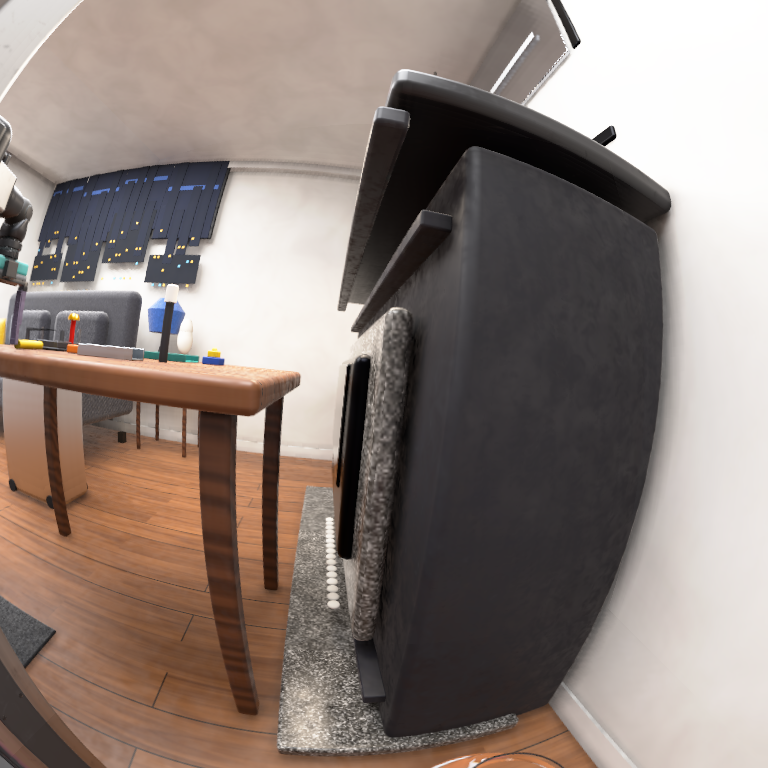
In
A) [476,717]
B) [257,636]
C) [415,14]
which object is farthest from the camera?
[415,14]

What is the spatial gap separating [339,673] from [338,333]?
2.501m

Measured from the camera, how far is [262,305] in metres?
2.682

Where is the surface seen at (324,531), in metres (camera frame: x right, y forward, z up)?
(-0.279, 1.435, -0.692)

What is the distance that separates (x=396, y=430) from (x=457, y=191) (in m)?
0.393

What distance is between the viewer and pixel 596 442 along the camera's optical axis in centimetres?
43.5

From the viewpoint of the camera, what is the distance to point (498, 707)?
17.91 inches

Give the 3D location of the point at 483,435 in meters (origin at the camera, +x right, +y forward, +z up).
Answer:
(0.125, 0.399, -0.064)

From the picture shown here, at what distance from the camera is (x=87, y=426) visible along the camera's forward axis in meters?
2.321

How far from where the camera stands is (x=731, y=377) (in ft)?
1.063

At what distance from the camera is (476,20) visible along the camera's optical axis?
36.07 inches

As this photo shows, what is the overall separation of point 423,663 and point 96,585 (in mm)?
1093

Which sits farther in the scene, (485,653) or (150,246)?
(150,246)

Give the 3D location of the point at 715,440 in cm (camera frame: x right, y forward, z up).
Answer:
(54.7, 34.6, -9.3)

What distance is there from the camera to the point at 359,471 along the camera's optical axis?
0.683m

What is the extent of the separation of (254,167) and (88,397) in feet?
7.990

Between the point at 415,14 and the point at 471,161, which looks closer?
the point at 471,161

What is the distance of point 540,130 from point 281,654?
51.23 inches

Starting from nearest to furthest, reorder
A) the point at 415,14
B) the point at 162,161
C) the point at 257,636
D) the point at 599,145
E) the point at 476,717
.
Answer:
1. the point at 599,145
2. the point at 476,717
3. the point at 257,636
4. the point at 415,14
5. the point at 162,161

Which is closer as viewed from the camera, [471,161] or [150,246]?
[471,161]

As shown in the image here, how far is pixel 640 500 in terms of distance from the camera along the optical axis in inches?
19.33

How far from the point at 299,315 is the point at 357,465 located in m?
2.296

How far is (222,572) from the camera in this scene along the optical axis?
42.4 centimetres
